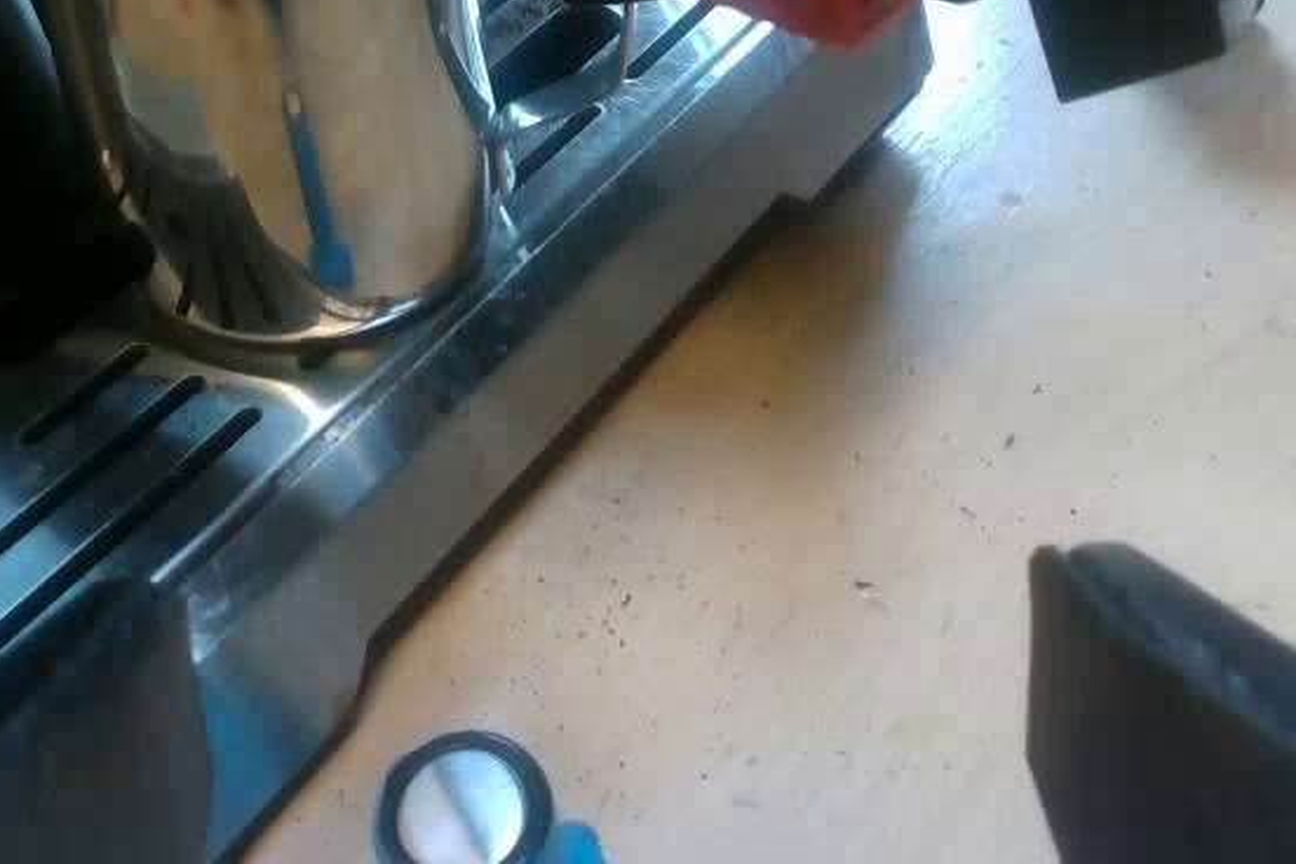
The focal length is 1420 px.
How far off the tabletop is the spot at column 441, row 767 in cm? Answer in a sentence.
Its height is 6.9cm.
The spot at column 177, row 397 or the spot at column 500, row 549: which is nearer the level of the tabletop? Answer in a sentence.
It's the spot at column 500, row 549.
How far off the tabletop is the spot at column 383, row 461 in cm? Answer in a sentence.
Its height is 5.1cm.
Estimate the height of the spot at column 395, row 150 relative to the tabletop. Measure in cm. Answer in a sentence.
It's 9.6cm up.
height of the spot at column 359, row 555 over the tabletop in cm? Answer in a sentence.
Its height is 4.1cm.
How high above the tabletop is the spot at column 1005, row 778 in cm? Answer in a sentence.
It's 0.0cm up.
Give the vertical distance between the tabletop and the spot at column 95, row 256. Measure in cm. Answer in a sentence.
Its height is 5.5cm.
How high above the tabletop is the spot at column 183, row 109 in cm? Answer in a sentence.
It's 11.2cm up.
